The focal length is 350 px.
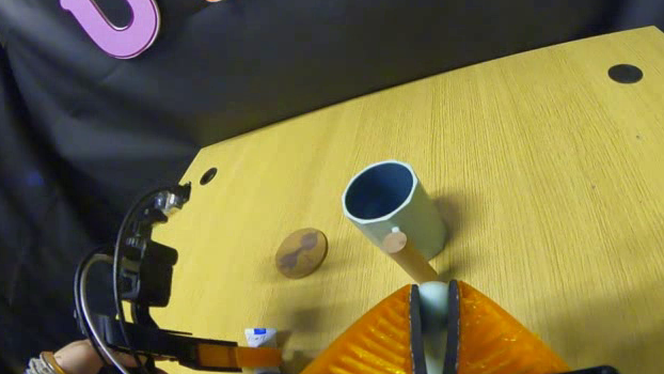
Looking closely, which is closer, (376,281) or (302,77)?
(376,281)

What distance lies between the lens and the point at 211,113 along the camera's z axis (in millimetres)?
754

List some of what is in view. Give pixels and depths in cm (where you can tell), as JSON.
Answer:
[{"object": "pale green cup", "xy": [394, 208]}, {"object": "coaster", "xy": [301, 252], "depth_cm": 45.2}, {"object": "white toothbrush handle", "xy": [435, 294]}, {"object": "wooden handle", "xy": [407, 255], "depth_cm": 26.2}]

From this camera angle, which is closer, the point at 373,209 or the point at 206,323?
the point at 373,209

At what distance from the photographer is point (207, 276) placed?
0.528 m

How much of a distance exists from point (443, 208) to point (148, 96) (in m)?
0.733

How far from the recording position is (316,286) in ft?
1.326

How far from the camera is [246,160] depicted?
71.1 centimetres

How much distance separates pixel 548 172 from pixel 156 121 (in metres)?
0.860

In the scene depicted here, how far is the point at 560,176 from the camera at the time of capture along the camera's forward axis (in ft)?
0.989

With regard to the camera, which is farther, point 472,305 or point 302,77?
point 302,77

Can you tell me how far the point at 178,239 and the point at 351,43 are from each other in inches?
21.36

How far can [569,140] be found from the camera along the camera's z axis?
1.056 feet

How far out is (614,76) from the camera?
331 millimetres

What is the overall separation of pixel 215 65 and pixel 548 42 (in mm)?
643

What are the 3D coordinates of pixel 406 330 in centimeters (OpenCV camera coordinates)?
(2.1, 5.6, 10.6)

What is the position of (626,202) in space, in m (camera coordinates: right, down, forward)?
(0.270, 0.027, 0.237)

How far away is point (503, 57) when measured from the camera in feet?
1.646
